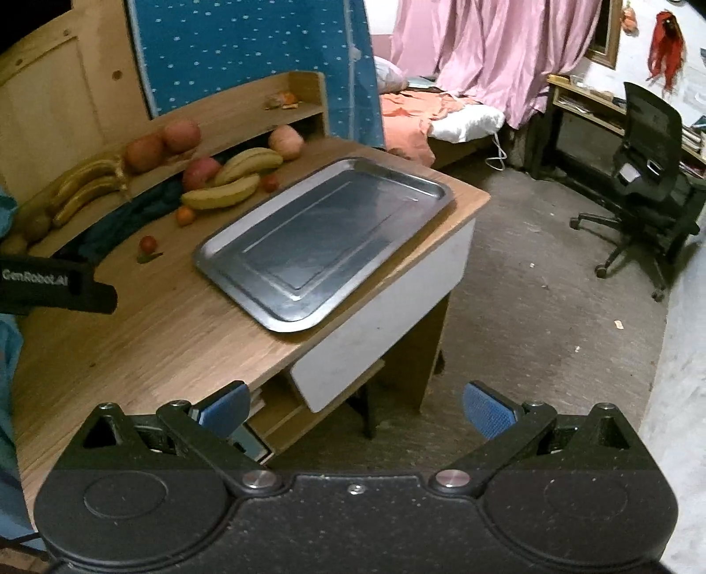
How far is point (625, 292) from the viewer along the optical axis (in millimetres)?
1225

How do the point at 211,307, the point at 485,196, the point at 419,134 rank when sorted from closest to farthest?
1. the point at 211,307
2. the point at 485,196
3. the point at 419,134

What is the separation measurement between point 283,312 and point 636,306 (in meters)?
1.650

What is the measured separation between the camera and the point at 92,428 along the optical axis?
0.202 ft

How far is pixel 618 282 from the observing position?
126.7 cm

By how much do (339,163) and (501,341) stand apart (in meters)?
0.914

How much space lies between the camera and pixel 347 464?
0.876 meters

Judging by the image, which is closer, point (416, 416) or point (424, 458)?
point (424, 458)

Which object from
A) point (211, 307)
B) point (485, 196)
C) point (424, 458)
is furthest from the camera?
point (424, 458)

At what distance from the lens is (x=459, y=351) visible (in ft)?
3.619

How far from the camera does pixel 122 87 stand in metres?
0.352

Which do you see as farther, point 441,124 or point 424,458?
point 441,124

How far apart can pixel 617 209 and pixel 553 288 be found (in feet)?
3.720

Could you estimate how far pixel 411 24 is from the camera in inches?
72.41

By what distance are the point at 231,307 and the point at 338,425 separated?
29.10 inches

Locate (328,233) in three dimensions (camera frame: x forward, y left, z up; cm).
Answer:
(38.5, 3.3, 8.4)

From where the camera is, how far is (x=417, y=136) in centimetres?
127.6

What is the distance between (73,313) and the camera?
0.323m

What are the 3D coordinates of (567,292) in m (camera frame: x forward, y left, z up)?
(1.244, -0.927, 0.050)

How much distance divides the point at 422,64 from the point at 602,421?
2.734 metres

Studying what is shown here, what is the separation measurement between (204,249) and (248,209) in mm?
81

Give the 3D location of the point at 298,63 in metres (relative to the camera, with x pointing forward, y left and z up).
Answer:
(0.547, 0.122, 0.501)

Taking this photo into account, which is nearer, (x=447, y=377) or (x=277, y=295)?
(x=277, y=295)
